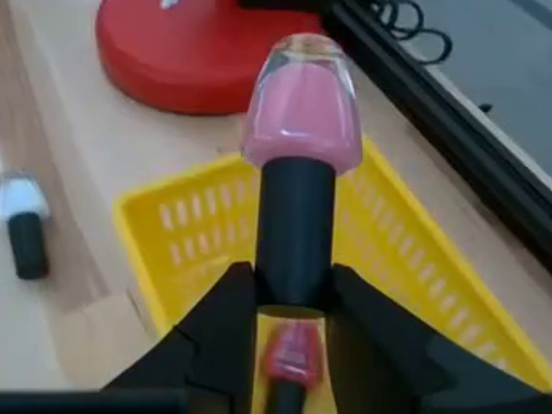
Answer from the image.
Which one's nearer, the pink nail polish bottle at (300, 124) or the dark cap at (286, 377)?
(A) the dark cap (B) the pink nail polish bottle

B

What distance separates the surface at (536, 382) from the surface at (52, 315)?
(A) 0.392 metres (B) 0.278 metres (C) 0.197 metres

C

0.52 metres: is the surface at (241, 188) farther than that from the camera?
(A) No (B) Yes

A

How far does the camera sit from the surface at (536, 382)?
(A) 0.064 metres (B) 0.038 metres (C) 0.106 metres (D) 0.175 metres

D

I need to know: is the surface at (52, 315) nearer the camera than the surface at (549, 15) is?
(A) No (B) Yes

B

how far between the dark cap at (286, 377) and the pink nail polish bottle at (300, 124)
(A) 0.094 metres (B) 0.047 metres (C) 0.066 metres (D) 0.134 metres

D

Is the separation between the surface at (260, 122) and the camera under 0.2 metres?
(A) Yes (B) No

A

